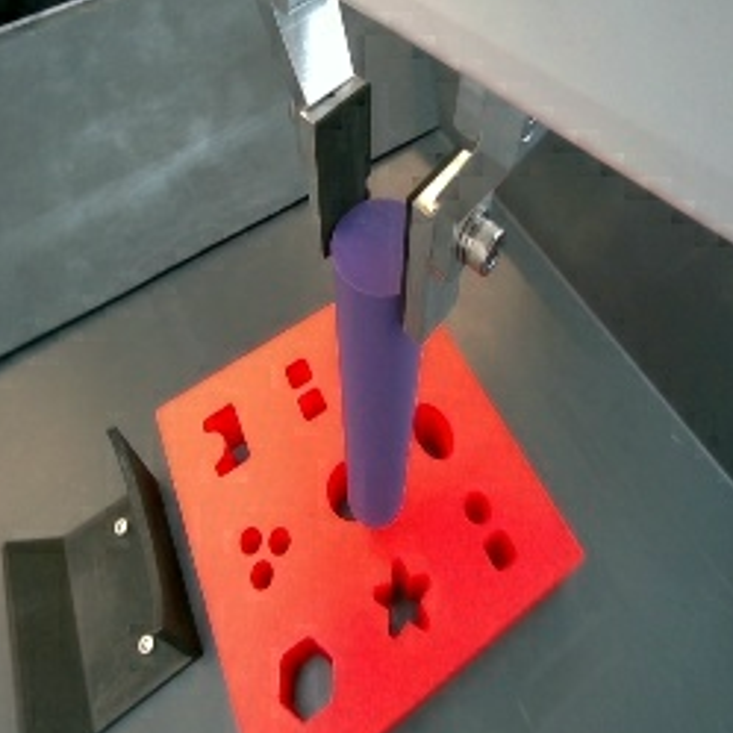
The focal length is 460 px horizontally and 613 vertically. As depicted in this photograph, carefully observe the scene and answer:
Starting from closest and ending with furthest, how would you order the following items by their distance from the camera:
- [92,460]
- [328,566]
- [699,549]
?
[328,566] < [699,549] < [92,460]

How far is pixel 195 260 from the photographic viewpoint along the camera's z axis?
1.608 ft

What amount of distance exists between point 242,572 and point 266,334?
0.192 meters

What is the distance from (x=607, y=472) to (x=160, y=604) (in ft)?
1.135

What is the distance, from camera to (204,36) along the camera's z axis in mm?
473

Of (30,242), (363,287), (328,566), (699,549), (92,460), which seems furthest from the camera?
(30,242)

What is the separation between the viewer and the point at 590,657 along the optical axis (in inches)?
12.75

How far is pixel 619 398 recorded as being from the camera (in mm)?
410

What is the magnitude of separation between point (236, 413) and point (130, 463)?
80mm

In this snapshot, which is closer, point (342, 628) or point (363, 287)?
point (363, 287)

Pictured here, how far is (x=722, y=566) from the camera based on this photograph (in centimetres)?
34.8

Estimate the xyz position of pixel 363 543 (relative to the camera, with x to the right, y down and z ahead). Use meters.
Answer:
(-0.002, 0.090, 0.313)

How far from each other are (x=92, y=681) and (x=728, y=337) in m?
0.498

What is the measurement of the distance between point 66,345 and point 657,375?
556 mm

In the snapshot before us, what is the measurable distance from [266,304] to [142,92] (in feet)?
0.674

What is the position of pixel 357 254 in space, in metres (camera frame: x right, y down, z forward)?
(-0.003, -0.027, 0.150)

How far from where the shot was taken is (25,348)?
445mm

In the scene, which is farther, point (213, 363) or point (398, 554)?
point (213, 363)

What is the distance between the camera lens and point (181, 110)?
1.545ft

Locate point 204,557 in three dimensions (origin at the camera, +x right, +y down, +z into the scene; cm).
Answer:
(-11.1, 9.8, 31.0)

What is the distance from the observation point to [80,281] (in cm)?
45.3

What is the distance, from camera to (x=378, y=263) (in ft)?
0.486
